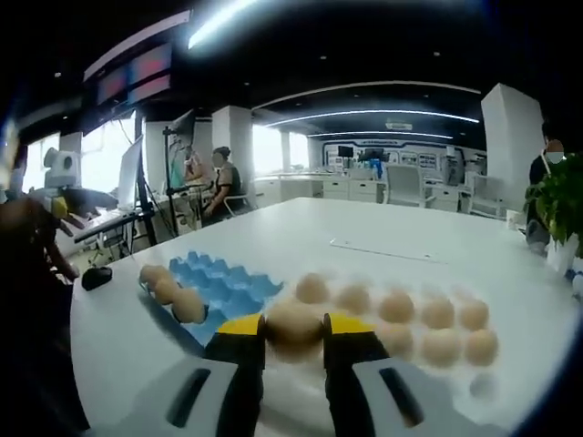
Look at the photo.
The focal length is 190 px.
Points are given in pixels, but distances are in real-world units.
distance between pixel (393, 311) and pixel (435, 128)	734.3 centimeters
distance between pixel (226, 330) and pixel (403, 298)	18.4 centimeters
distance between pixel (293, 90) and pixel (240, 370)	437.5 centimeters
